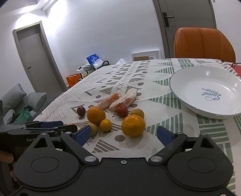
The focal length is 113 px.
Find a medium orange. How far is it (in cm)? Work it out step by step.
Position in the image: (133, 125)
Edge pixels: (128, 136), (138, 115)
Size in pixels = sqrt((138 - 128)**2 + (136 - 115)**2) = 23 px
True size ~ 3.8 cm
Distance from the camera = focal length * true size / size in pixels = 113 * 3.8 / 23 = 18.7 cm
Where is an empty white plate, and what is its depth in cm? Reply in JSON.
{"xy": [196, 89], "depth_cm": 23.9}
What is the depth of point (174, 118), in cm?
19.3
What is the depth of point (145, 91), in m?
0.294
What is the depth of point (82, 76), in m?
2.181
